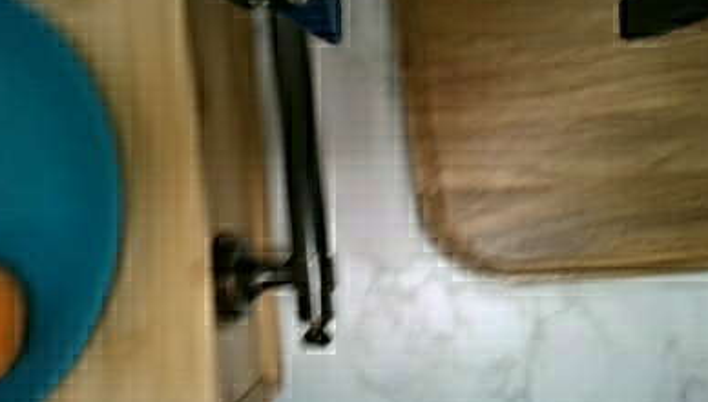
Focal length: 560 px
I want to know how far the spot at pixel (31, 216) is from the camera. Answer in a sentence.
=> Its depth is about 267 millimetres.
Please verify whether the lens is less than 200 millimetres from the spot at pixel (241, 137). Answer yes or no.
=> No.
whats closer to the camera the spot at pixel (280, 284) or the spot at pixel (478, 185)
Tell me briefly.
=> The spot at pixel (280, 284).
